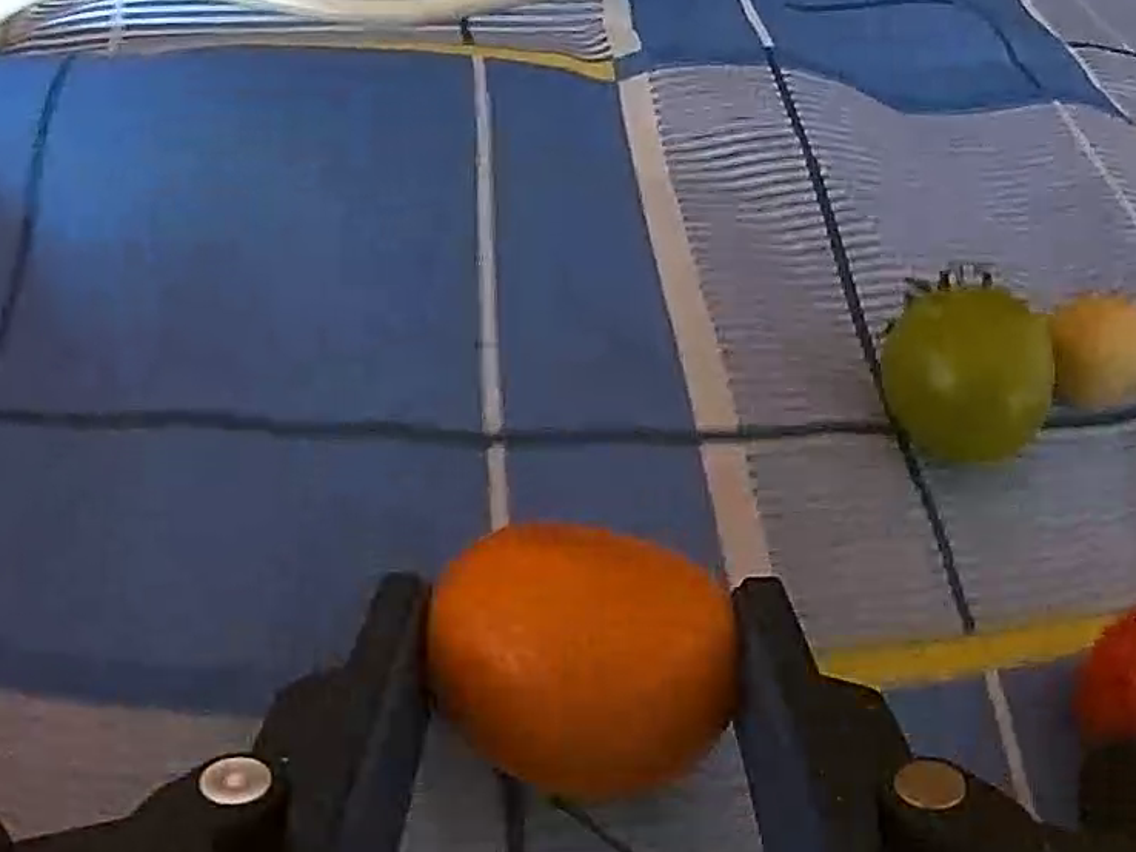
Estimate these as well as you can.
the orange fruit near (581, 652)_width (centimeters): 3.6
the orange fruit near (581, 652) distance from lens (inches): 4.0
